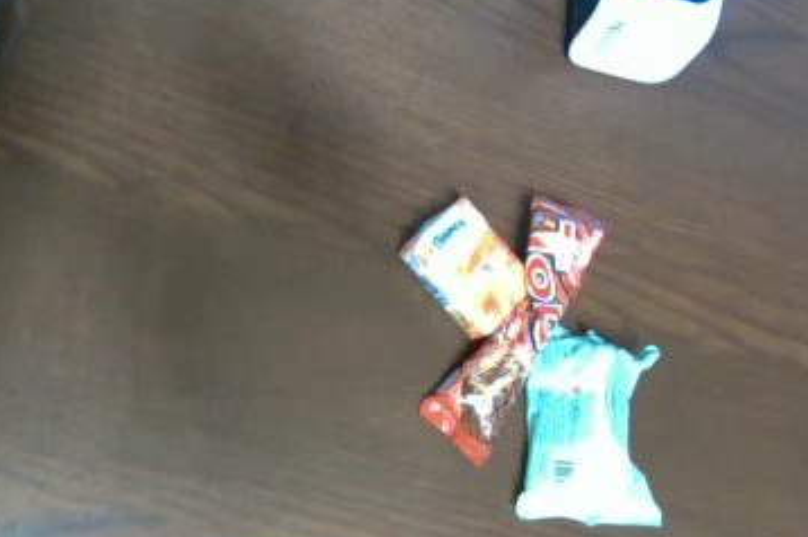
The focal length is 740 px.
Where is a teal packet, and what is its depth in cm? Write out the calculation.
Position in the image: (585, 486)
Edges: (587, 524), (601, 340)
Size in the image = √((601 − 587)² + (524 − 340)²) = 185 px
Physical size ≈ 11.9 cm
Depth = focal length × physical size / size in the image = 740 × 11.9 / 185 = 47.6 cm
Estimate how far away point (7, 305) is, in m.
0.41
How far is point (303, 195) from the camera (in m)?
0.46
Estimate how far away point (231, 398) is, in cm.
42.6
